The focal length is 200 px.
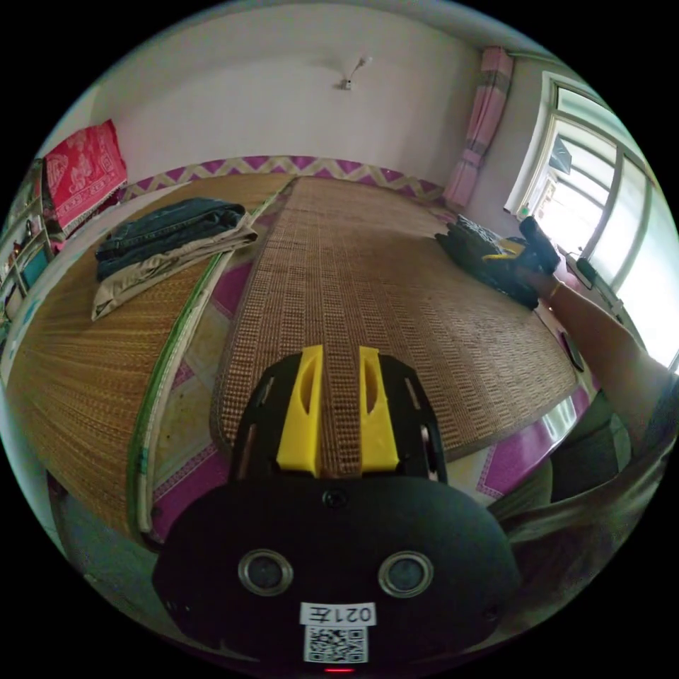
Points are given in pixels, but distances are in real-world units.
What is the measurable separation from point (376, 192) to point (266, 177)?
2.959 ft

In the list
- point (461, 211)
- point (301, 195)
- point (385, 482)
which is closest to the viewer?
point (385, 482)

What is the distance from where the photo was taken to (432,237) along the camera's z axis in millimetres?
785

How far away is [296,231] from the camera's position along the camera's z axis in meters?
0.54

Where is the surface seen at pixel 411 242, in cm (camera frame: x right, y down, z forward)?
(24.9, -38.2, 66.5)

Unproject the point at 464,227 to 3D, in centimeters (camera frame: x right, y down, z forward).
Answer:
(43.7, -42.8, 57.7)

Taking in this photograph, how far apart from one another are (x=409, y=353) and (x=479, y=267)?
52.4cm

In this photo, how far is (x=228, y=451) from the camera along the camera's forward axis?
7.05 inches

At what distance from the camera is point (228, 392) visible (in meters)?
0.23

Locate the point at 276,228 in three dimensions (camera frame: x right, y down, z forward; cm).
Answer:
(-20.6, -35.3, 52.6)

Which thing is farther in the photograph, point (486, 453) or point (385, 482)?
point (486, 453)

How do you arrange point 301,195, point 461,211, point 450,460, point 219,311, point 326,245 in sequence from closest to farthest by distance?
point 450,460 → point 219,311 → point 326,245 → point 301,195 → point 461,211

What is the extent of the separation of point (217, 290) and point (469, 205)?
2222 mm

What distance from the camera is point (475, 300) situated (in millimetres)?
498

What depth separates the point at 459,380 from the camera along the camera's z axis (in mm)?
309

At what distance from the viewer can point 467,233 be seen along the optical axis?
0.56m

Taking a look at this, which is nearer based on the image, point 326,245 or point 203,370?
point 203,370

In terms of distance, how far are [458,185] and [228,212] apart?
2.11 metres

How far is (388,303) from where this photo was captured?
0.40m

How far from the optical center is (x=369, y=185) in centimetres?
150.0

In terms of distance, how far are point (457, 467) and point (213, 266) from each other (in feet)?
1.90

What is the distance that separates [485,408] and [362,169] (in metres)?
2.16

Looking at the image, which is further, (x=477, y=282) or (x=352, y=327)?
(x=477, y=282)
